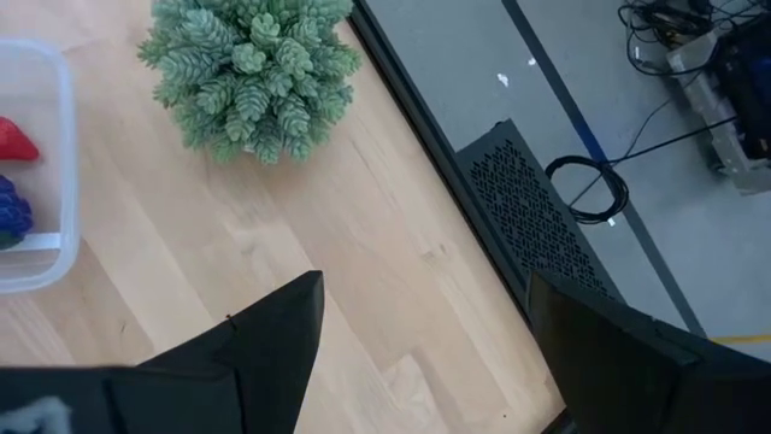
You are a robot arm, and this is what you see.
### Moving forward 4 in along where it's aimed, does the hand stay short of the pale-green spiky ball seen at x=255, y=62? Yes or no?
Yes.

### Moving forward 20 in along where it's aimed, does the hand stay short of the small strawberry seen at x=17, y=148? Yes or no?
No.

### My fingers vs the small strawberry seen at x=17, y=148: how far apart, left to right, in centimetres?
Left by 28.4 cm.

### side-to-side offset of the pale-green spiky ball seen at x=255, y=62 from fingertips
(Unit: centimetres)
Left by 9.0 cm.

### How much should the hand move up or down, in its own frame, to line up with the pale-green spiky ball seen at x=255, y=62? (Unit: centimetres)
Up by 6.2 cm.

